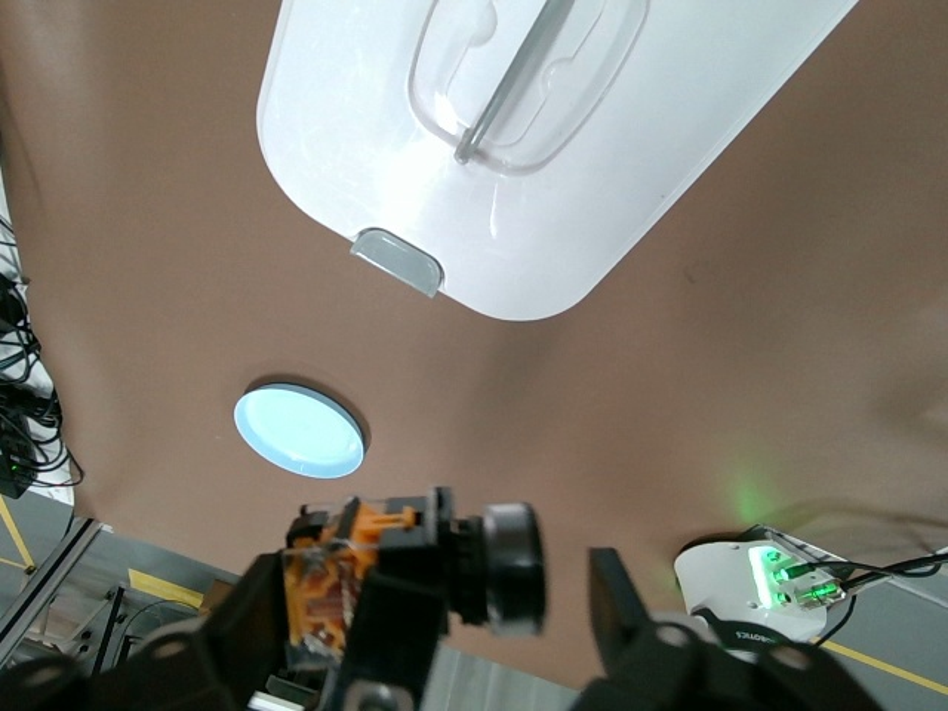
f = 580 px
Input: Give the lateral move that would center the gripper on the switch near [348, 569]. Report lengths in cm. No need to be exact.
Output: left 2 centimetres
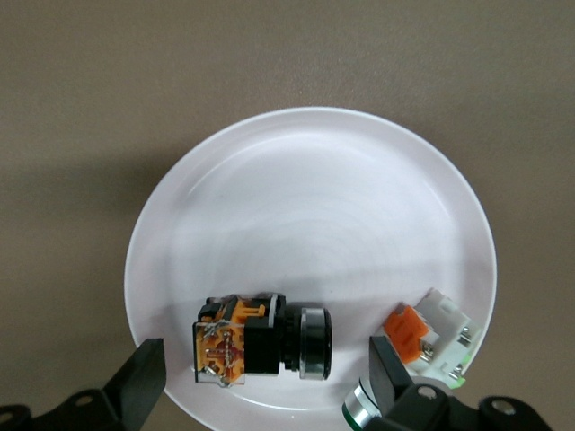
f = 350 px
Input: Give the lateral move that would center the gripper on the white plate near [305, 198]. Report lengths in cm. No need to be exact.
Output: right 2 centimetres
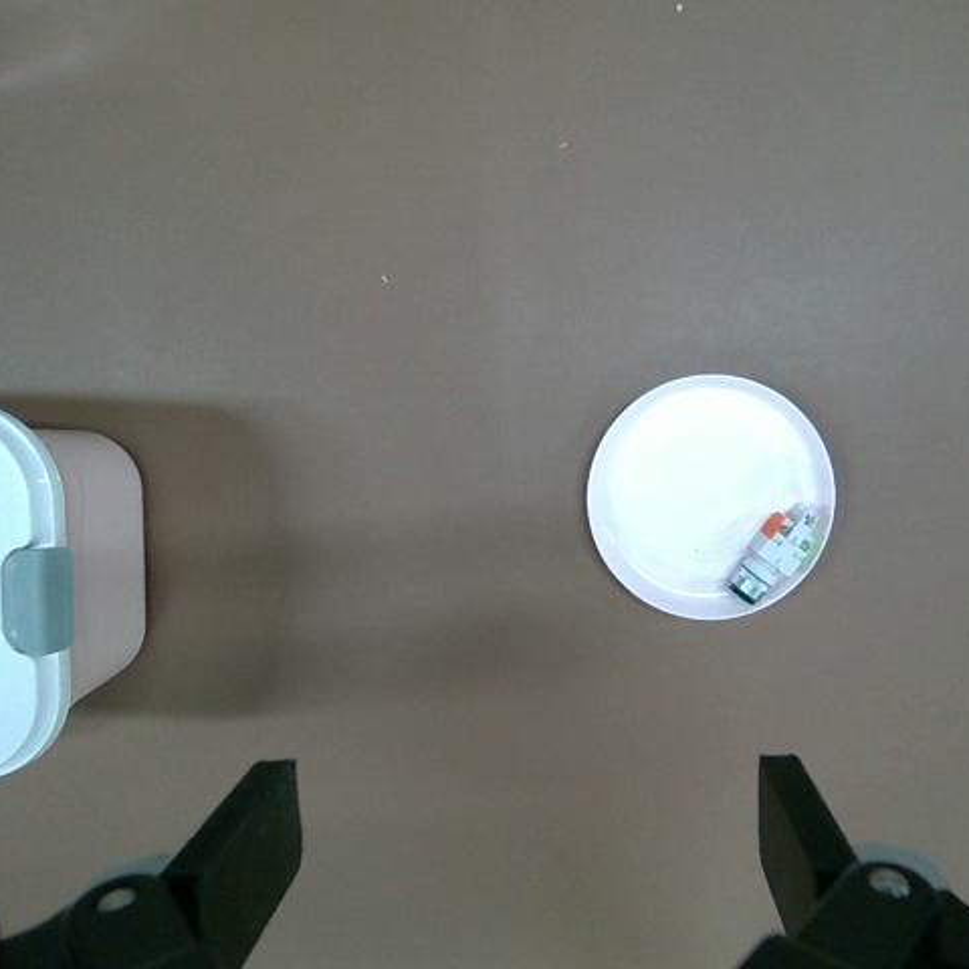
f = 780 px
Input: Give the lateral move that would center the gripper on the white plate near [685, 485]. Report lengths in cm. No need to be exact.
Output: right 10 centimetres
